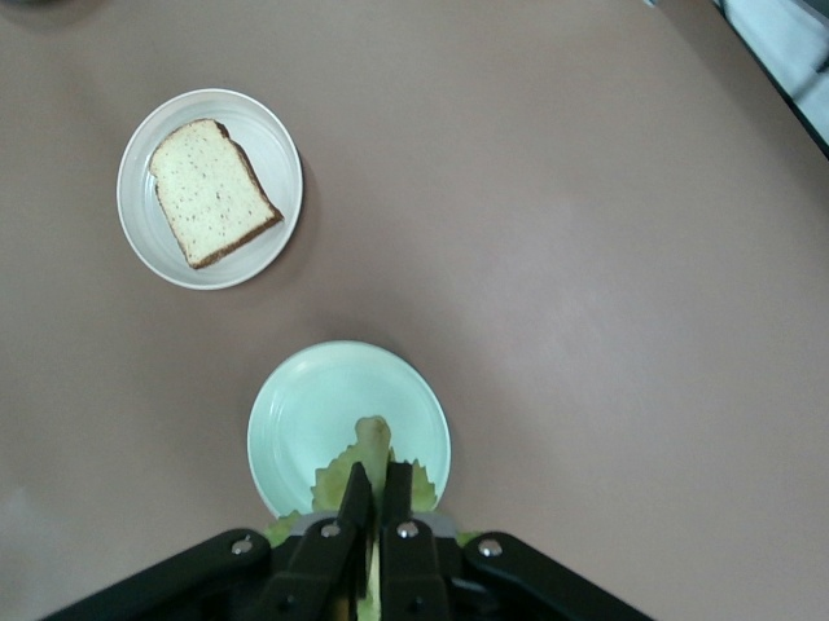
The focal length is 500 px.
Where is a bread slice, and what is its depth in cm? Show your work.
Position in the image: (216, 207)
Edge pixels: (172, 133), (239, 246)
Apparent size = sqrt((239 - 172)^2 + (246 - 133)^2) = 131 px
Physical size: about 13.7 cm
Depth = focal length * physical size / apparent size = 500 * 13.7 / 131 = 52.3 cm
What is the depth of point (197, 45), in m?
0.52
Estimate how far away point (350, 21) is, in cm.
49.9
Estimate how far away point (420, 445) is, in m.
0.48
